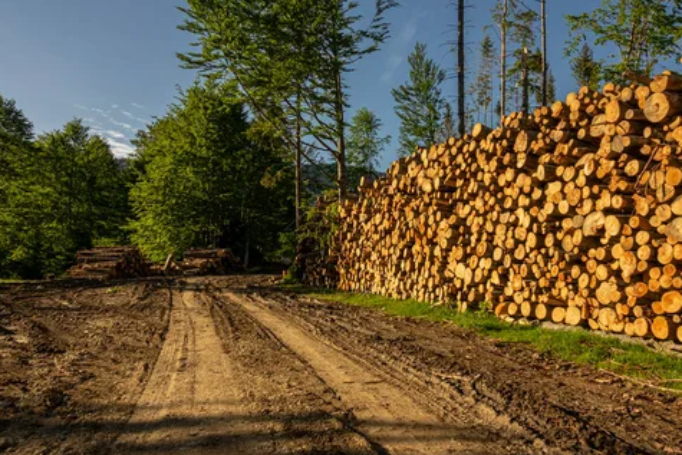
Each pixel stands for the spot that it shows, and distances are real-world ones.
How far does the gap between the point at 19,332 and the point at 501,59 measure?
2317 centimetres

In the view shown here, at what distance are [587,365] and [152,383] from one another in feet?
15.5

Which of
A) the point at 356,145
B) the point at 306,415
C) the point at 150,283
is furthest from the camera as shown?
the point at 356,145

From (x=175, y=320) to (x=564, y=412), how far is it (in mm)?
7337

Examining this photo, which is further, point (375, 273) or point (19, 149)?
point (19, 149)

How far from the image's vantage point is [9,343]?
21.5 ft

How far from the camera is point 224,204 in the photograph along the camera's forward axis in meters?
30.5

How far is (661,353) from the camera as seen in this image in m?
5.00

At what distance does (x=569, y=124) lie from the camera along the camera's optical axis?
268 inches

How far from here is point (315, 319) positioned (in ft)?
29.1

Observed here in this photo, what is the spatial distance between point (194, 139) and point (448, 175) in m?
25.1

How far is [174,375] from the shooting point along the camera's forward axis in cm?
500

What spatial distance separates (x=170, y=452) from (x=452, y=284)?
23.0 feet

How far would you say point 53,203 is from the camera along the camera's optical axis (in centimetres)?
3103

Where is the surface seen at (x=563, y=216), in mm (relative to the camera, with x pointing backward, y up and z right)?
(-6721, 179, 3386)

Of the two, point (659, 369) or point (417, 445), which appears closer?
point (417, 445)

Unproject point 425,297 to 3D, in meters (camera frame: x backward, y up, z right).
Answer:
(-10.15, -1.58, 1.92)

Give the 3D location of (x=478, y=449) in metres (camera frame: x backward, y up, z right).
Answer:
(-3.01, -1.48, 0.92)

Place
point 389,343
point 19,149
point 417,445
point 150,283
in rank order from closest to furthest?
point 417,445
point 389,343
point 150,283
point 19,149

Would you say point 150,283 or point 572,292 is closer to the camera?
point 572,292

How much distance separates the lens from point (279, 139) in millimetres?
19909

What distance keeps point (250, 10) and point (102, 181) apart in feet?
84.6

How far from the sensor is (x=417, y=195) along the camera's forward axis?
1057cm
